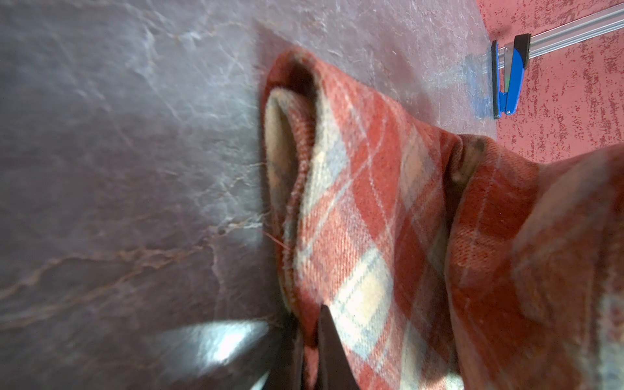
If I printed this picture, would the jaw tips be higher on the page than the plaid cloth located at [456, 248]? no
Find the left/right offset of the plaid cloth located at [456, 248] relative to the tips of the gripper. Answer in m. right 0.096 metres
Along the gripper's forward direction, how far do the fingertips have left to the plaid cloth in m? 0.049 metres
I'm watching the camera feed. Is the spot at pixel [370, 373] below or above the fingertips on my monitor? below
